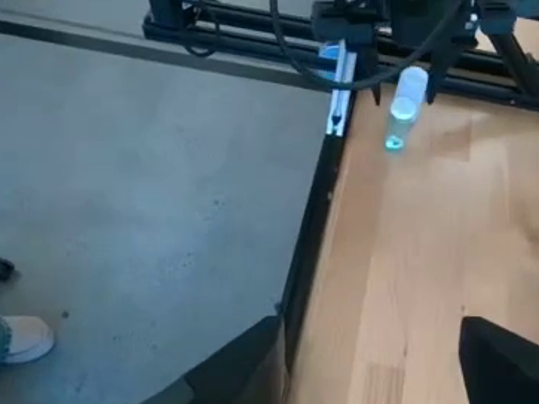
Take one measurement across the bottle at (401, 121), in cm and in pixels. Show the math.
Actual size ~ 9.5 cm
Edge pixels: (393, 151), (418, 67)
Size in the image = sqrt((418 - 393)**2 + (151 - 67)**2) = 88 px
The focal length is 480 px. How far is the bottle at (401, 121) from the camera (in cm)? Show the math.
Distance from the camera = focal length * actual size / size in the image = 480 * 9.5 / 88 = 51.8 cm
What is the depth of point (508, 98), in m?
0.604
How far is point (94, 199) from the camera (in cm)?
141.9
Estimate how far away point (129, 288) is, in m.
1.291
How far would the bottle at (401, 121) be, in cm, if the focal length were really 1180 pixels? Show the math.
Distance from the camera = focal length * actual size / size in the image = 1180 * 9.5 / 88 = 127.4 cm
